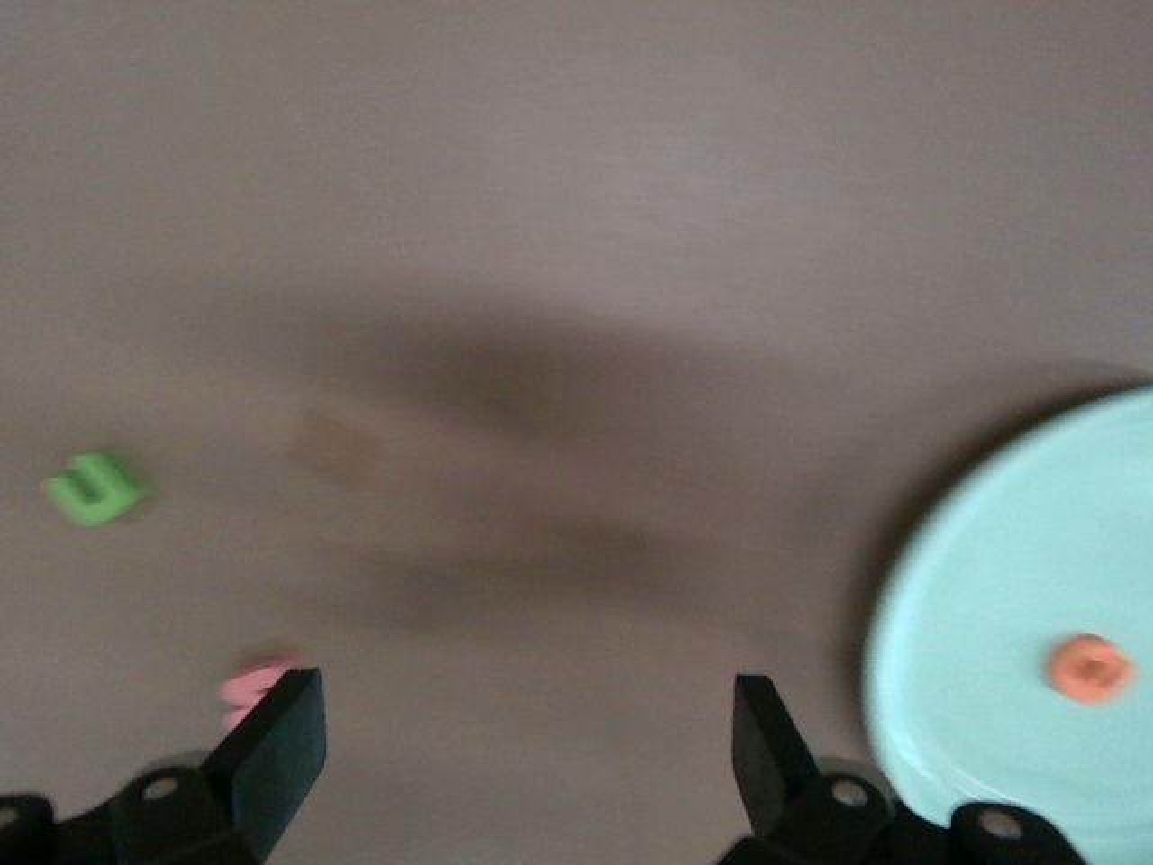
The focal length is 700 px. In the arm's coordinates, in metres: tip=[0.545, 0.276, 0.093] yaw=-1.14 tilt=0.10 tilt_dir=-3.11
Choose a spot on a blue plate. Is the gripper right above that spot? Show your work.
Blue plate: at (1031, 557)
Where the gripper would land: (559, 540)
Gap right in the image ~ 0.171 m
Gap up in the image ~ -0.006 m
Image right, in the arm's axes = (cos(yaw), sin(yaw)) = (cos(-1.14), sin(-1.14)) = (0.418, -0.909)
Image up, in the arm's axes = (-sin(yaw), cos(yaw)) = (0.909, 0.418)
Move = gap right * image right + gap up * image up = 0.171 * (0.418, -0.909) + (-0.006) * (0.909, 0.418) = (0.066, -0.158) m
Target = tip + move = (0.545, 0.276) + (0.066, -0.158) = (0.611, 0.118) m
Distance to move = sqrt(0.066**2 + (-0.158)**2) = 0.171 m
Lined up (within 0.02 m)? 0.171 >= 0.02, so no
